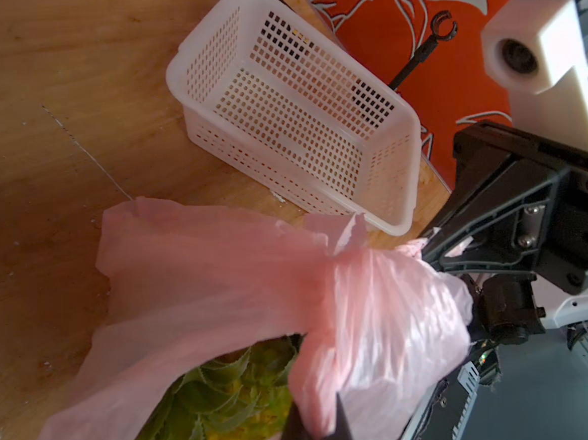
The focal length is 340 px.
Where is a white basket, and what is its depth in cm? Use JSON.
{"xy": [288, 110], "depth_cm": 58.4}
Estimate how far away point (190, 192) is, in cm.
43.4
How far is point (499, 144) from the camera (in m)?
0.20
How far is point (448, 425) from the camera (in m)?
0.49
